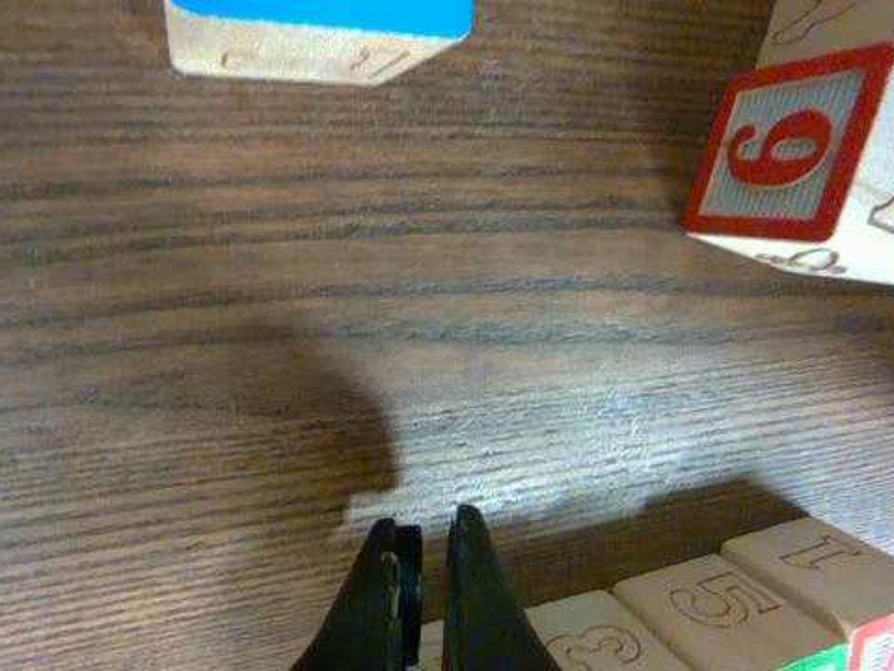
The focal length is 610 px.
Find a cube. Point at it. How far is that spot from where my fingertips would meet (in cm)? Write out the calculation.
Where the fingertips would meet: at (404, 551), depth ~ 9.5 cm
Cube: at (328, 40), depth ~ 6.3 cm
Ahead = object depth - fingertip depth = 6.3 - 9.5 = -3.2 cm
Right of the fingertips ~ -0.8 cm
Down from the fingertips ~ -6.5 cm
Total distance = sqrt(ahead**2 + right**2 + down**2) = sqrt((-3.2)**2 + (-0.8)**2 + (-6.5)**2) = 7.3 cm
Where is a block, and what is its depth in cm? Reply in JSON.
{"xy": [853, 140], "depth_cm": 8.9}
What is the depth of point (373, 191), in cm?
9.5
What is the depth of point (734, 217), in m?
0.105
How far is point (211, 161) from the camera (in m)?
0.086
